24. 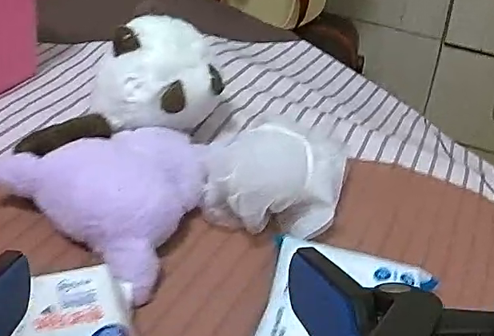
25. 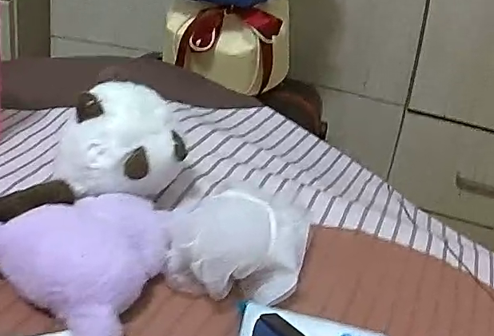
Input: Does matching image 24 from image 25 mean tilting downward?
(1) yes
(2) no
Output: (1) yes
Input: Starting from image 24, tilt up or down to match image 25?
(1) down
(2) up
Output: (2) up
